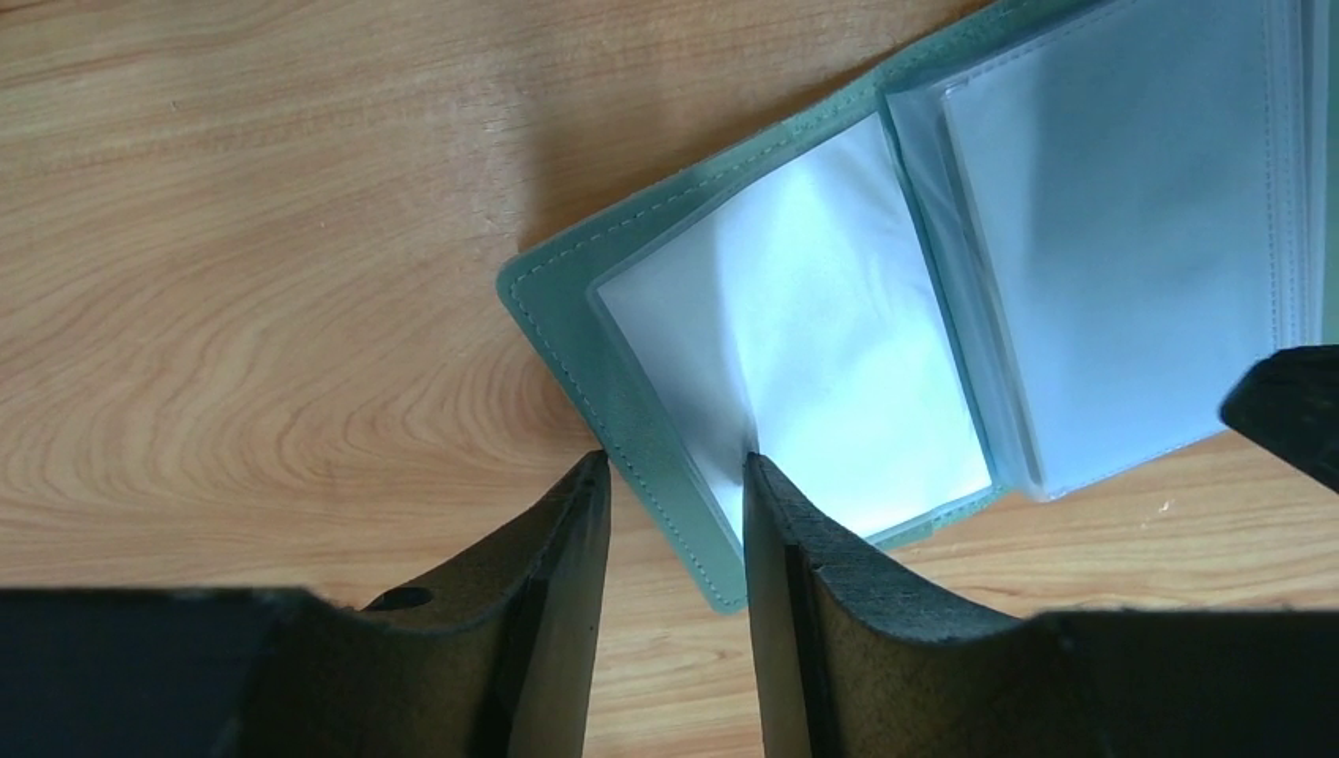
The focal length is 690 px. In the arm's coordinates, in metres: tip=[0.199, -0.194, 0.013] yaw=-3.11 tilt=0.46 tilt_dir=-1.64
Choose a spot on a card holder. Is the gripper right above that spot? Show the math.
Card holder: pixel (946, 299)
Spot straight below the gripper: (675, 465)
Error right in the picture ≈ 0.054 m
Error up in the picture ≈ 0.038 m
Picture right, in the arm's axes = (cos(yaw), sin(yaw)) = (cos(-3.11), sin(-3.11)) = (-1.000, -0.032)
Picture up, in the arm's axes = (-sin(yaw), cos(yaw)) = (0.032, -1.000)
Move = error right × picture right + error up × picture up = 0.054 × (-1.000, -0.032) + 0.038 × (0.032, -1.000) = (-0.053, -0.040) m
Goal = tip + move = (0.199, -0.194) + (-0.053, -0.040) = (0.146, -0.234) m
Distance to move = √((-0.053)² + (-0.040)²) = 0.066 m
Lined up (within 0.02 m)? 0.066 ≥ 0.02, so no
